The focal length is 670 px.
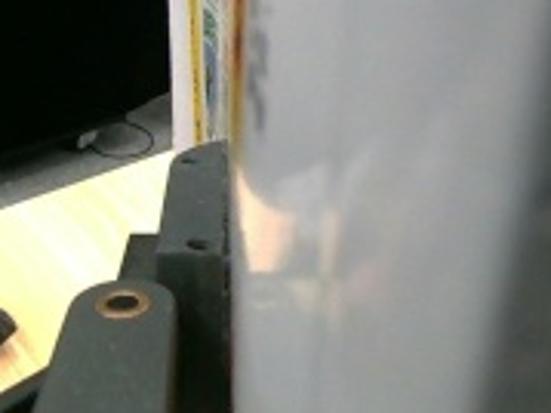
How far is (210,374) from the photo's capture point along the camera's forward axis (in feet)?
0.311

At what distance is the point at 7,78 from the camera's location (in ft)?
4.616

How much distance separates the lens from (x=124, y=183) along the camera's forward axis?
1.805ft

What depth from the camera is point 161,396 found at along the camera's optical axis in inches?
2.75

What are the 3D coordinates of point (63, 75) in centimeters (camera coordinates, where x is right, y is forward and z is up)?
(-49.4, 150.1, 30.4)

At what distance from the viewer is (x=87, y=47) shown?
1510mm

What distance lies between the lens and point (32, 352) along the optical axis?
0.388m

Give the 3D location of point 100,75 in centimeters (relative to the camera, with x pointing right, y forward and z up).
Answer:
(-42.6, 157.3, 31.7)

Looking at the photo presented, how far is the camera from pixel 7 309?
41.8 cm

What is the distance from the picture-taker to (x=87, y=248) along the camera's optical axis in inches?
18.64

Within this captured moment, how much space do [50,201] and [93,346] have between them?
47.5 centimetres

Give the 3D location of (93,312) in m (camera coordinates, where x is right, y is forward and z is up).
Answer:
(-0.022, 0.081, -0.013)

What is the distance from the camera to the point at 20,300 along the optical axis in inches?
16.76
